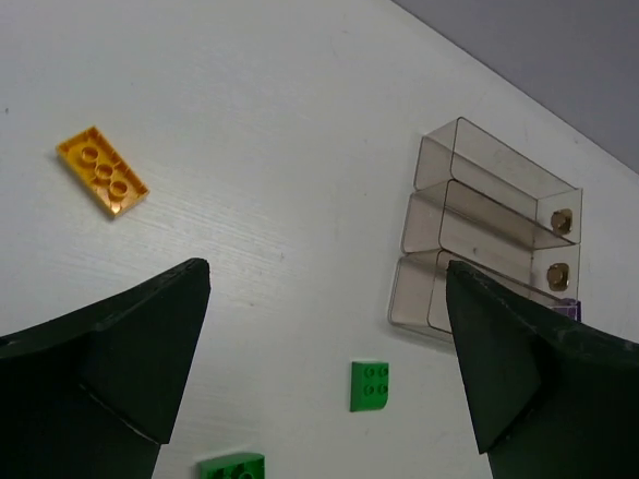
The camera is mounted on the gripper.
Would pushing the small green studded plastic brick near (369, 375) away from the orange-yellow lego near (93, 159) send it rightward in this image? Yes.
To get the orange-yellow lego near (93, 159) more centred, should the arm rotate the camera a bit left? Yes.
